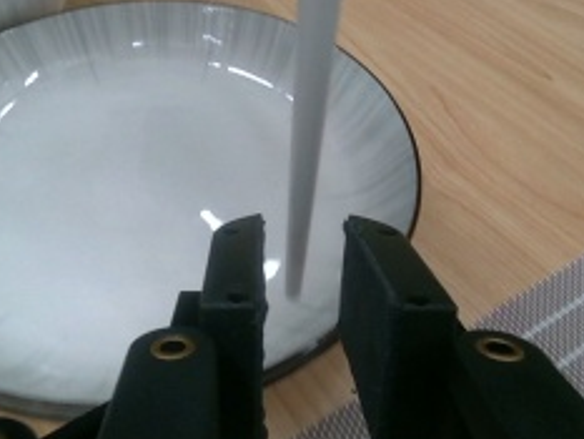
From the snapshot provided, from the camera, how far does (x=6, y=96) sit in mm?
211

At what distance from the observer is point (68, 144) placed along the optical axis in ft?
0.69

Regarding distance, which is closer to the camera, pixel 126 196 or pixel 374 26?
pixel 126 196

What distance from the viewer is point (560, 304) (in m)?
0.19

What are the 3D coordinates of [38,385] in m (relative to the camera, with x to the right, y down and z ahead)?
(-0.068, 0.045, 0.141)

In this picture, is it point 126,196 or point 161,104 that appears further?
point 161,104

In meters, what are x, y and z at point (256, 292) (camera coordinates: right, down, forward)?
(-0.005, 0.011, 0.079)

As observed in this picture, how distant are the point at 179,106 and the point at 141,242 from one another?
6.9 centimetres

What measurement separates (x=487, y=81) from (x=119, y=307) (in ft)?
0.69

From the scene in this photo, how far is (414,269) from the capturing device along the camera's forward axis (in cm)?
8.4

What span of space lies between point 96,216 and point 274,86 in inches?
3.55

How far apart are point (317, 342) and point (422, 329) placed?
0.06m

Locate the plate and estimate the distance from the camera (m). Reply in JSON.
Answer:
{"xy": [31, 191], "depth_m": 0.194}

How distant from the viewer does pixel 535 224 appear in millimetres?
218

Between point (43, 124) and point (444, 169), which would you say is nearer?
point (43, 124)

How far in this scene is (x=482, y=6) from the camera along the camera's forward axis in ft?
1.07

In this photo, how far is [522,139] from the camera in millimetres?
251

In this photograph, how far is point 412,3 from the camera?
324mm
